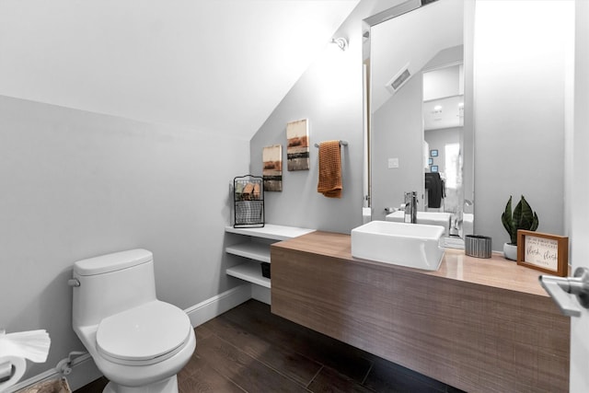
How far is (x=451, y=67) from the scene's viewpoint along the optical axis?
4.65ft

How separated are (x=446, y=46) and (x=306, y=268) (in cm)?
148

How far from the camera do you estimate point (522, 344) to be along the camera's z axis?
87 cm

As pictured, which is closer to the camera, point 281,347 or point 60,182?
point 60,182

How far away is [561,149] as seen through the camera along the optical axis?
1.18m

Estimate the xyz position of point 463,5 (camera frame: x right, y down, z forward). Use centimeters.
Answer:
(92, -104, 138)

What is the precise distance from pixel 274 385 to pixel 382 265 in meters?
0.95

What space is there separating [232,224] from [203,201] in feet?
1.19

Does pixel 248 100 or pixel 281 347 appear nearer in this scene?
pixel 281 347

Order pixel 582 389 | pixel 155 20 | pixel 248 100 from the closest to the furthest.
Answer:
1. pixel 582 389
2. pixel 155 20
3. pixel 248 100

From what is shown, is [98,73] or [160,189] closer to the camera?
[98,73]

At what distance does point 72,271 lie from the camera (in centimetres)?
143

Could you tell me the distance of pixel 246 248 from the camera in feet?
7.36

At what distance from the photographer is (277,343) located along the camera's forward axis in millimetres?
1791

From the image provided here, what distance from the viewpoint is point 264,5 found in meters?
1.55

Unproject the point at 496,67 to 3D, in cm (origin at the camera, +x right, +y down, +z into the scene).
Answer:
(105, -67, 131)

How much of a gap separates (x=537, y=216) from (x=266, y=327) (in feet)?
6.05

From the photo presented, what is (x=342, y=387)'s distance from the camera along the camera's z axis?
1.40 metres

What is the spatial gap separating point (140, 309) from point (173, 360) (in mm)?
475

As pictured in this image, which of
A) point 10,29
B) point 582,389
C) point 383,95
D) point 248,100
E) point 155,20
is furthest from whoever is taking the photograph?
point 248,100

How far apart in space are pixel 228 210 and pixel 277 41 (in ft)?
4.58

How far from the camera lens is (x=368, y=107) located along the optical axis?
174 cm

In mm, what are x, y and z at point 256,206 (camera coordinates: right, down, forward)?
(-353, 94, 2336)
